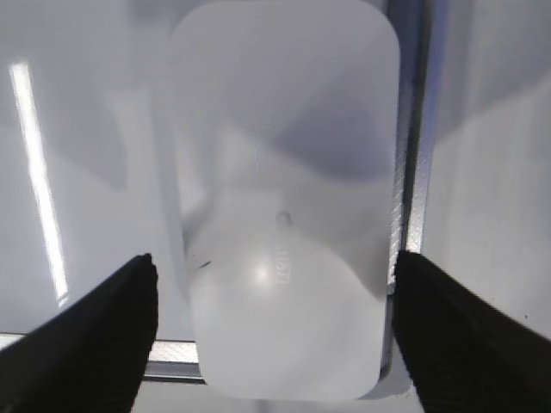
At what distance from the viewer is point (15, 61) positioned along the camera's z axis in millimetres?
147

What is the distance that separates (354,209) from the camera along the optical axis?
0.400 feet

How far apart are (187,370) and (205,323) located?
54 mm

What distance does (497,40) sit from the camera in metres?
0.14

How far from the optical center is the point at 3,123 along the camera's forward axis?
0.15m

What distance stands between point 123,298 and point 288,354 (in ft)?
0.22

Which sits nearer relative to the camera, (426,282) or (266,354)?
(426,282)

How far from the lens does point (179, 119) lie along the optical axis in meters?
0.12

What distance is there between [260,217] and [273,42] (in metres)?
0.05

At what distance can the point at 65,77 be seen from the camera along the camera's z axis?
0.484 feet

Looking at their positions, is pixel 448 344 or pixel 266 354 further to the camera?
pixel 266 354

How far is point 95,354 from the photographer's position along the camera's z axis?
0.08 metres

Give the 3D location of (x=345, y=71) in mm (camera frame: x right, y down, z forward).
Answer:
(18, -32, 114)

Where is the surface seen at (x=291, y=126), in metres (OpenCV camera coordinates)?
(0.004, -0.018, 0.117)

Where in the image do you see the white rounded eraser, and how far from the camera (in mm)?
[284,198], 121 mm

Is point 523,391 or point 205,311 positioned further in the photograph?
point 205,311

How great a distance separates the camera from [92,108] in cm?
15.1

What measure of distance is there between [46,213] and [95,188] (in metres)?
0.02
